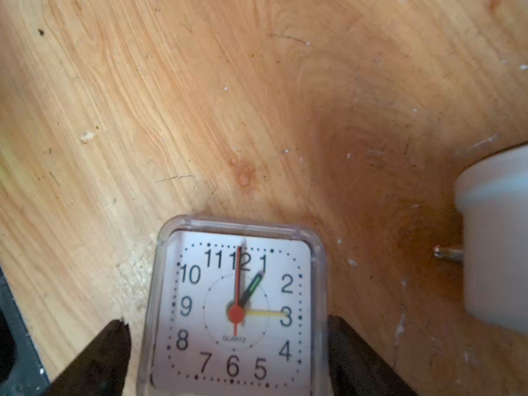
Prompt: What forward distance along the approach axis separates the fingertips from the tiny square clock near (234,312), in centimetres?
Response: The tiny square clock near (234,312): 0.5 cm.

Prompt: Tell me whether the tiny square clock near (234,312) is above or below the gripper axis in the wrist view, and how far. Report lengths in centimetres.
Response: Shift 0.4 cm up to line up.

